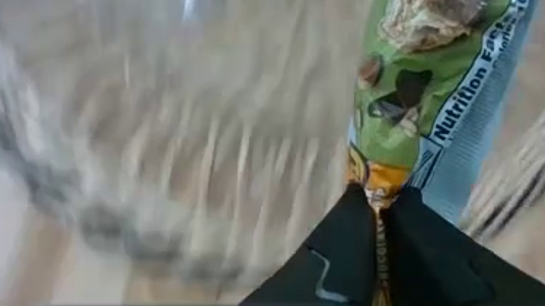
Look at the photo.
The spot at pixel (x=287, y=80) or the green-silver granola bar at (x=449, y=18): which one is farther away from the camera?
spot at pixel (x=287, y=80)
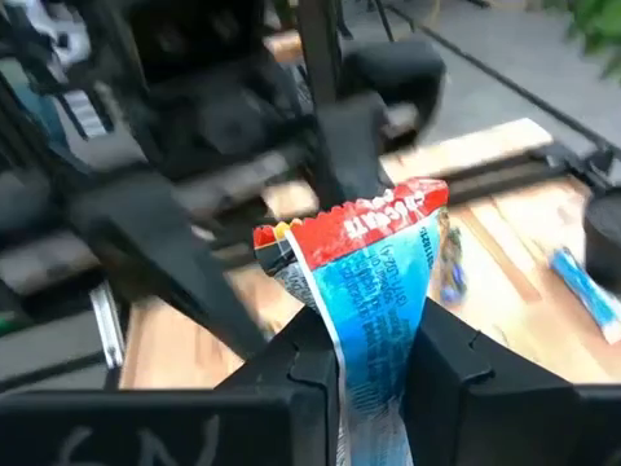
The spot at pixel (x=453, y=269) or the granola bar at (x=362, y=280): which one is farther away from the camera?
spot at pixel (x=453, y=269)
